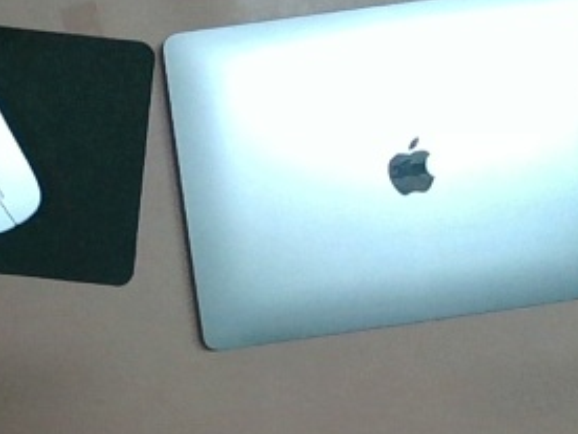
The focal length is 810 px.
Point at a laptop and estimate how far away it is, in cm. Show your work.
Pixel: (411, 162)
Endpoints: (388, 7), (430, 317)
Apparent span = √((430 − 388)² + (317 − 7)²) = 313 px
Actual span ≈ 20.8 cm
Distance = focal length × actual span / apparent span = 810 × 20.8 / 313 = 53.8 cm
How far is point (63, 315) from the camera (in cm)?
55.6
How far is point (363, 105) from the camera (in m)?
0.54
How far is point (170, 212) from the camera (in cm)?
54.8
